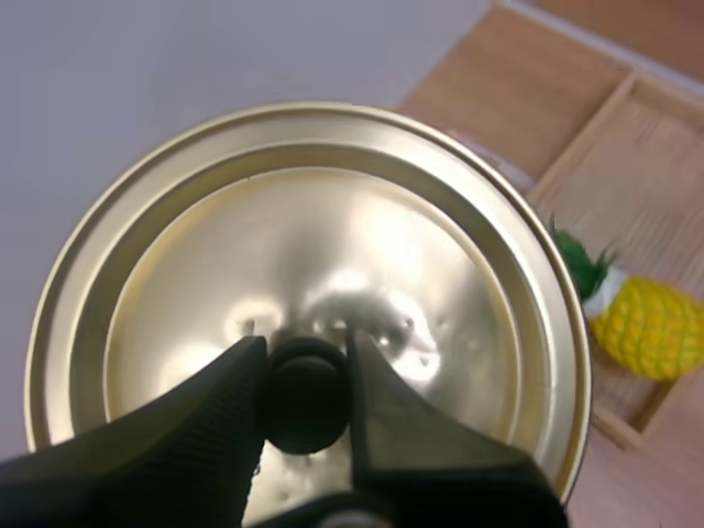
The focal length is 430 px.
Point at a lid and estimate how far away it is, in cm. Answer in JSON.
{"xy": [282, 222], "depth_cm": 14.7}
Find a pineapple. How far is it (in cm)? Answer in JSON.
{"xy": [644, 321], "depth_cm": 25.3}
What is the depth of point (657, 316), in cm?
25.1
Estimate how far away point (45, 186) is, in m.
0.43
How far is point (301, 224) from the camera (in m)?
0.15
